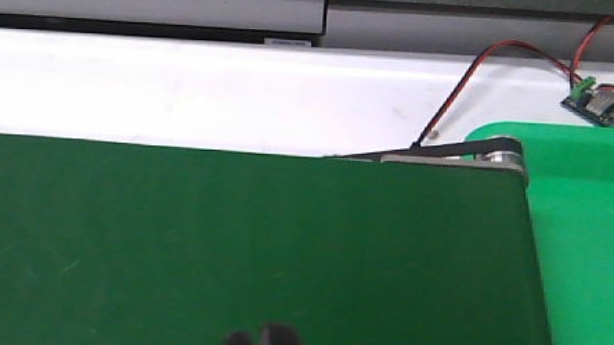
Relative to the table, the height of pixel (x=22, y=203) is 0.065 metres.
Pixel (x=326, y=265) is 0.065 metres above the table.
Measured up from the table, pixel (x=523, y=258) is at 0.066 metres.
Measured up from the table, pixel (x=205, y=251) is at 0.065 metres.
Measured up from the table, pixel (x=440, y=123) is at 0.000 metres.
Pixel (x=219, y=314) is 0.064 metres above the table.
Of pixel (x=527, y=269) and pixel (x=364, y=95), pixel (x=364, y=95) is lower.
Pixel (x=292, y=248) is 0.065 metres above the table.
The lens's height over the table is 0.346 metres.
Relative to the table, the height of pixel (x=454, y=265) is 0.066 metres.
